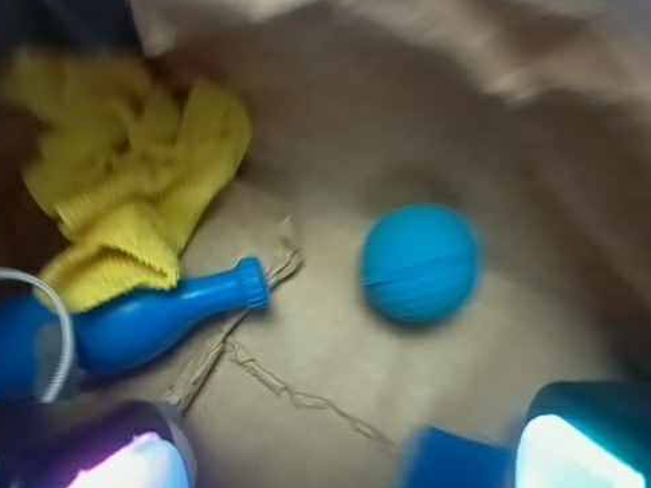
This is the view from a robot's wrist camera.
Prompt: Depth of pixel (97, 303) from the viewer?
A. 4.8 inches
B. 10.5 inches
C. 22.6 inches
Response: A. 4.8 inches

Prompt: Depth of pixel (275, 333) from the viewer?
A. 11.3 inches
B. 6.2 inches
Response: B. 6.2 inches

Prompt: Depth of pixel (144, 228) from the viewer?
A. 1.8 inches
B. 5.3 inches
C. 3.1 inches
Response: B. 5.3 inches

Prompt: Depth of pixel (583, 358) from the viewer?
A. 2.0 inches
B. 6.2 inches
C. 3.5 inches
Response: B. 6.2 inches

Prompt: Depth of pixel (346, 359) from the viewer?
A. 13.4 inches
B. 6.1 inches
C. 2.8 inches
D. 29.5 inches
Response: B. 6.1 inches

